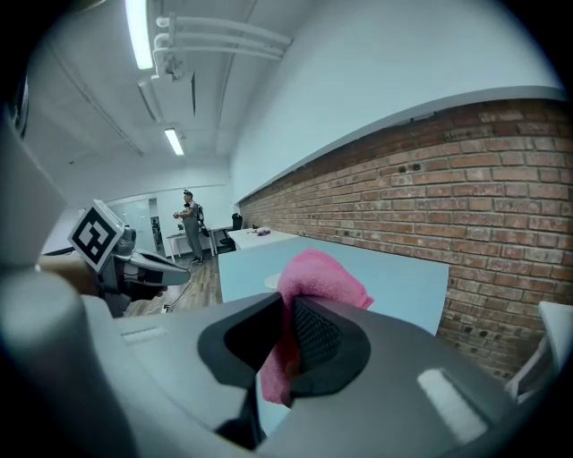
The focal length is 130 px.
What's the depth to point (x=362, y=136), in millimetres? Around 598 millimetres.
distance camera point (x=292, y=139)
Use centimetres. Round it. Around 101 centimetres.
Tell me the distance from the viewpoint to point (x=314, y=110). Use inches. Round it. Around 29 inches.
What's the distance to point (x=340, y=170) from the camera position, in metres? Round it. Around 0.83 metres.
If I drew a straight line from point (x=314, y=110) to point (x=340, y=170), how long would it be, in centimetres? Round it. Around 45 centimetres.
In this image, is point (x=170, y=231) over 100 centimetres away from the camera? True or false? True.
